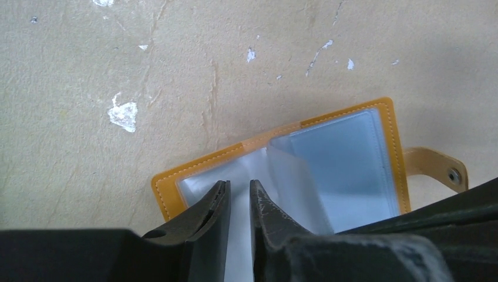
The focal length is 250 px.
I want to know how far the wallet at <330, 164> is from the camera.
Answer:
approximately 16.8 cm
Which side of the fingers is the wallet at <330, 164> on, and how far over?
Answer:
right 6.0 cm
